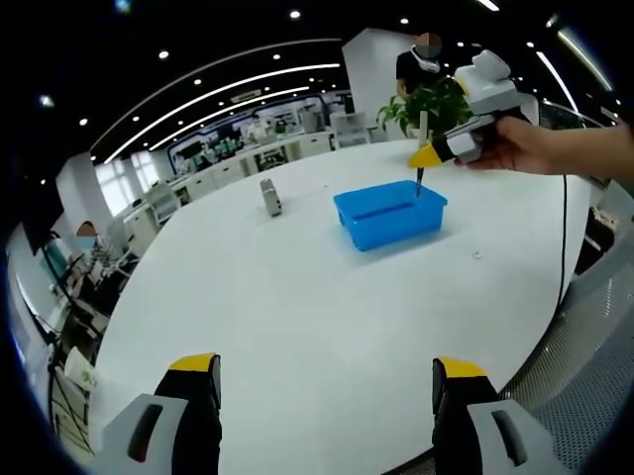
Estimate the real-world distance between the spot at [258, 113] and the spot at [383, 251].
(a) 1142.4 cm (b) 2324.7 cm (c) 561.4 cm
(c) 561.4 cm
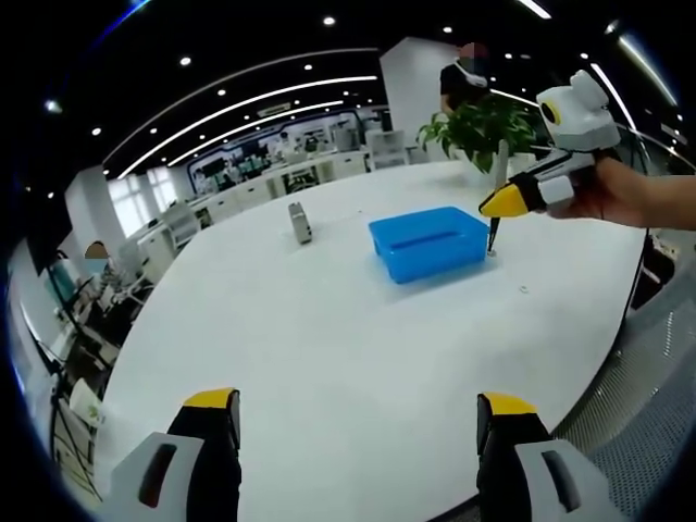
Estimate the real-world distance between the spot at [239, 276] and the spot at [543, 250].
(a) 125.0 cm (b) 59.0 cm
(b) 59.0 cm
